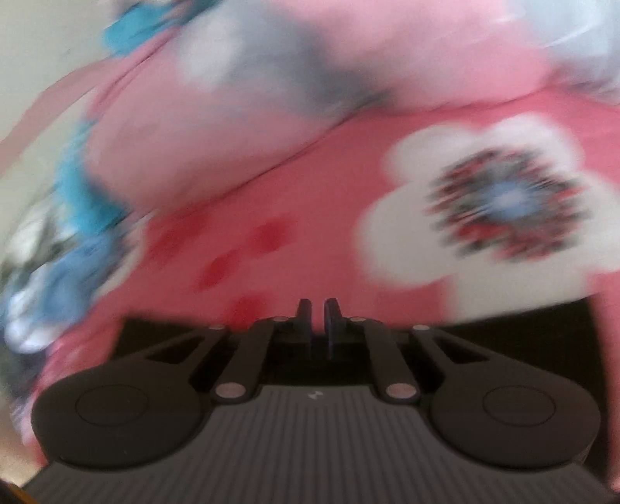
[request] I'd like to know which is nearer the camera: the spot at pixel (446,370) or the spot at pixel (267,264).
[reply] The spot at pixel (446,370).
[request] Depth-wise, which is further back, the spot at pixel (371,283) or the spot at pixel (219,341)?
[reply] The spot at pixel (371,283).
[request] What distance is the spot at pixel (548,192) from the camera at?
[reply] About 166 mm.
